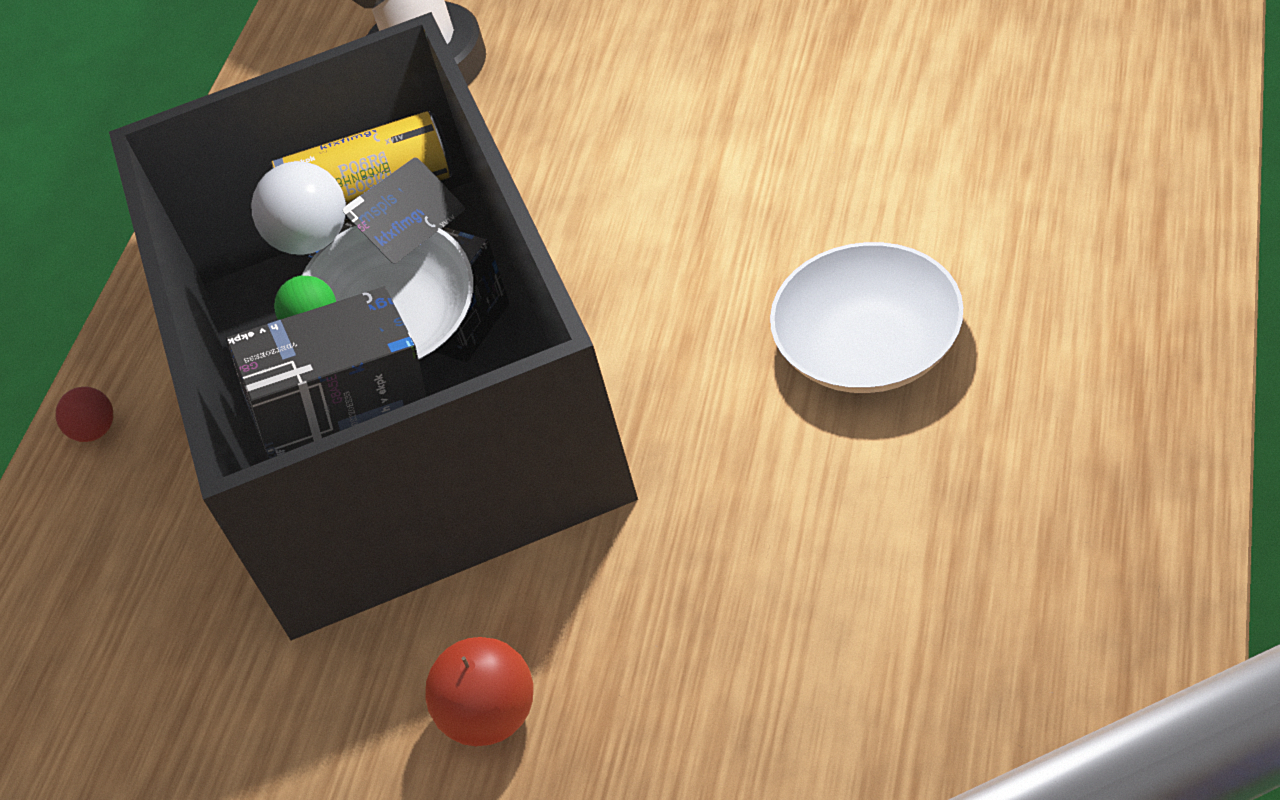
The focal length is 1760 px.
dist the bowl at (867, 316) to the ball at (84, 414) (metres) ... 0.59
camera range to the card at (403, 210) (metres) ... 1.27
camera-to-ball at (84, 414) distance (metres) ... 1.33
depth at the surface at (1074, 145) (metres) ... 1.38
the bowl at (867, 316) camera distance (metres) ... 1.30
the surface at (785, 615) to the card at (403, 210) dist (metres) ... 0.40
distance between the surface at (513, 352) and the surface at (1207, 311) (metres) ... 0.51
the surface at (854, 117) vs the surface at (592, 457) farther ... surface at (854, 117)
